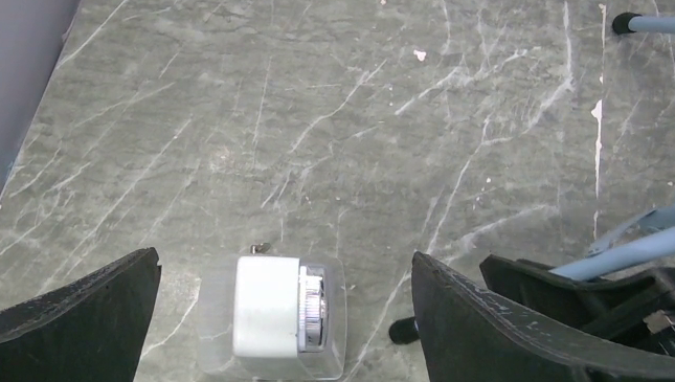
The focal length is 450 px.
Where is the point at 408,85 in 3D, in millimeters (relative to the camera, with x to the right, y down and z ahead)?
(66, -99, 434)

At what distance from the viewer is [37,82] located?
0.38 m

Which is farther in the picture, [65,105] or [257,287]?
[65,105]

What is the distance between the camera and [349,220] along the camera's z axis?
0.39 m

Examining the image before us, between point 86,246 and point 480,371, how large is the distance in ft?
1.14

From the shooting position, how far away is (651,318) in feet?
0.65

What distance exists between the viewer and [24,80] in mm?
374

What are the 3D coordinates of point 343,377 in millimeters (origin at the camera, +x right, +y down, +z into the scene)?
(5, 146, 348)

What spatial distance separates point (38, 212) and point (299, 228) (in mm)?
217

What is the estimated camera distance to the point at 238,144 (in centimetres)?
39.3

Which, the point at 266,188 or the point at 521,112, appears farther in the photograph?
the point at 521,112

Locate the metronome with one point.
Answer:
(278, 316)

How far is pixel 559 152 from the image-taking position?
1.423 ft

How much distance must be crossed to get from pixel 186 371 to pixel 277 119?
22.3cm

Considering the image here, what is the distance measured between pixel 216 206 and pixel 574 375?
340 millimetres

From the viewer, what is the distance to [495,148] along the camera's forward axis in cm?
42.6

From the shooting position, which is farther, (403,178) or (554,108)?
(554,108)

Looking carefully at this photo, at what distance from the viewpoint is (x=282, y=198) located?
0.38 metres
